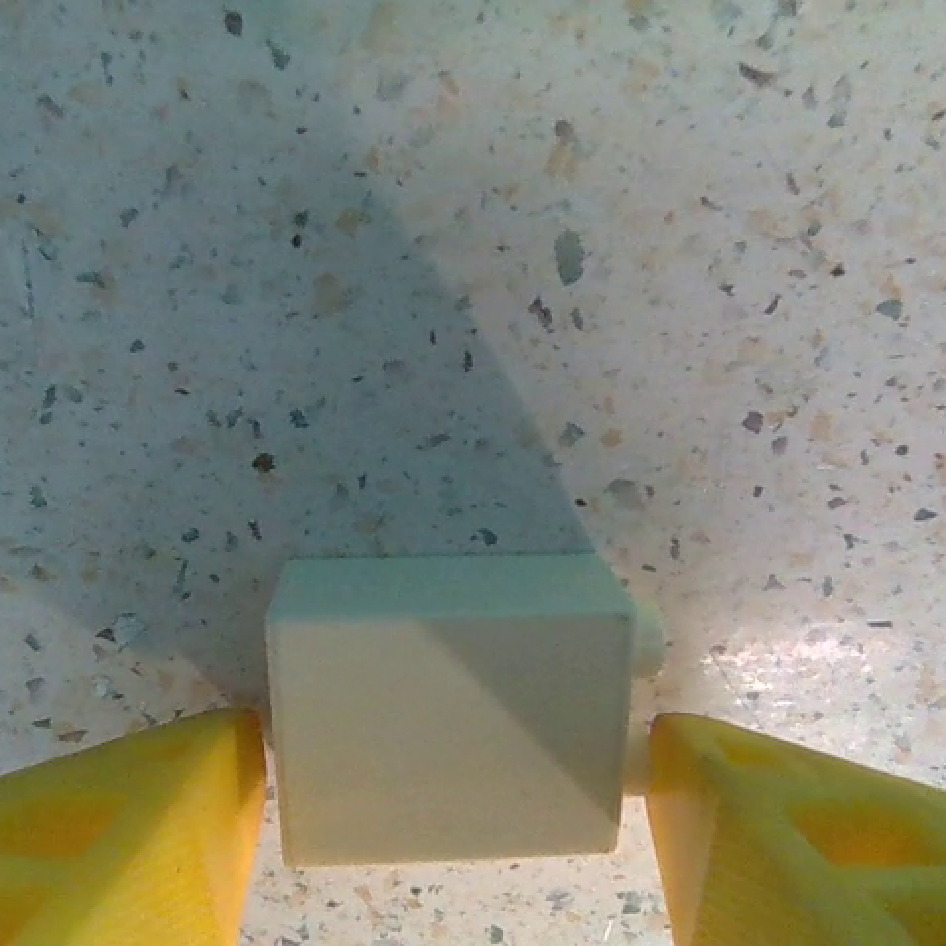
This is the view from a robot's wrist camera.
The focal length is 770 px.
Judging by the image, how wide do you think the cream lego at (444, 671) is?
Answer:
37 millimeters
